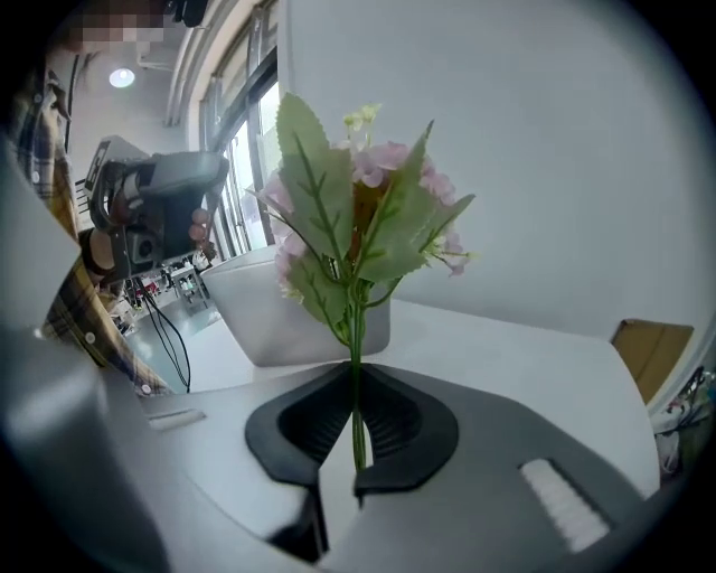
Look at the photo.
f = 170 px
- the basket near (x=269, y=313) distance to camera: 27.7 cm.
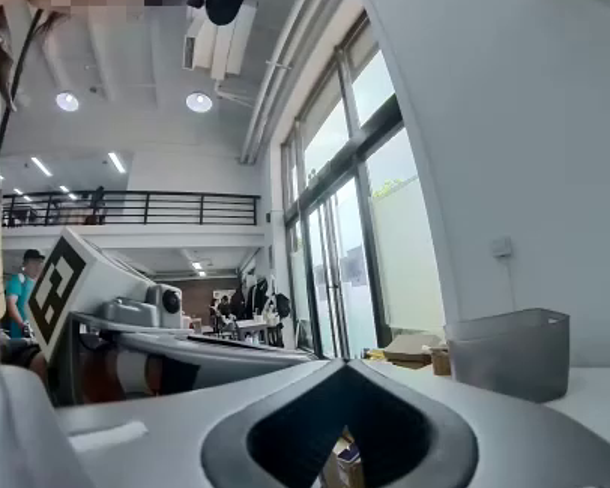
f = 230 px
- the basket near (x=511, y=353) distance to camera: 39.1 cm.
